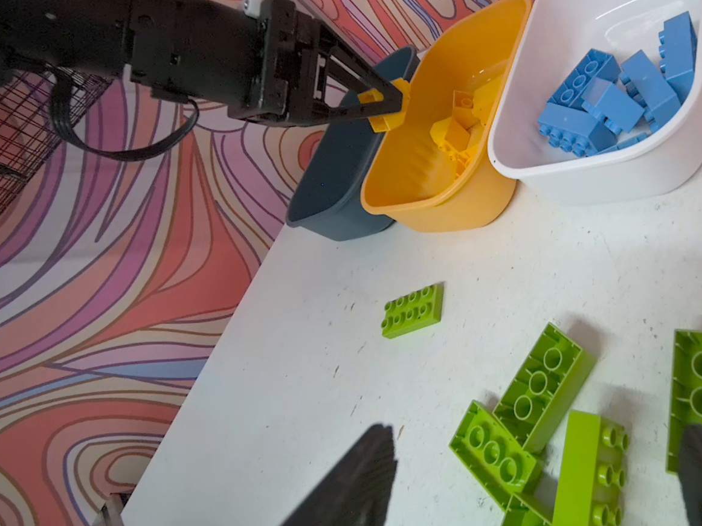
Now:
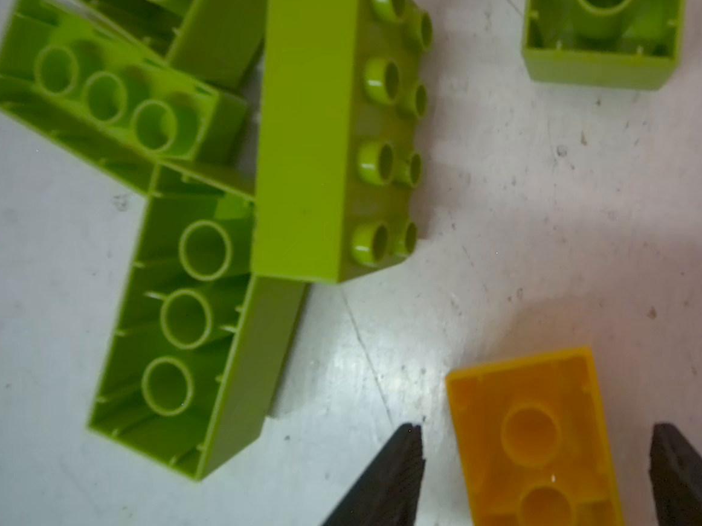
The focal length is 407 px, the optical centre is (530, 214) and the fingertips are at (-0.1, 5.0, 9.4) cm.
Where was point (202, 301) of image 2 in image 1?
out of view
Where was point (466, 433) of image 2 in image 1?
out of view
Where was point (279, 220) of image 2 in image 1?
out of view
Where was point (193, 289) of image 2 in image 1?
out of view
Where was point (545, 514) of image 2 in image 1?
out of view
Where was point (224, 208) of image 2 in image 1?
[528, 517]
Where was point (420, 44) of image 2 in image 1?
[622, 450]
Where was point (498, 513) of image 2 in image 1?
out of view
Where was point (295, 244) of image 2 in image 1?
out of view
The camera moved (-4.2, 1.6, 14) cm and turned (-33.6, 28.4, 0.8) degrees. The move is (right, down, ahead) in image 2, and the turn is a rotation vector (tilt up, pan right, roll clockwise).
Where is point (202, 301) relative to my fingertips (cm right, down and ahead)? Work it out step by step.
Match in image 1: out of view, so can't triangulate
Depth ≈ 9.3 cm
Right of the camera = (x − centre x) × depth / focal length = (202 − 530) × 9.3 / 407 = -7.5 cm
Down from the camera = (y − centre y) × depth / focal length = (301 − 214) × 9.3 / 407 = 2.0 cm
From the fingertips = (right, down, depth) − fingertips = (-7.5, 2.0, 9.3) − (-0.1, 5.0, 9.4) = (-7.4, -3.0, -0.1) cm
Between the fingers? no
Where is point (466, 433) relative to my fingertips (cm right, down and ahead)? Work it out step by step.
Match in image 1: out of view, so can't triangulate
Depth ≈ 9.0 cm
Right of the camera ≈ -1.4 cm
Down from the camera ≈ 4.5 cm
From the fingertips = (right, down, depth) − fingertips = (-1.4, 4.5, 9.0) − (-0.1, 5.0, 9.4) = (-1.3, -0.5, -0.4) cm
Between the fingers? yes
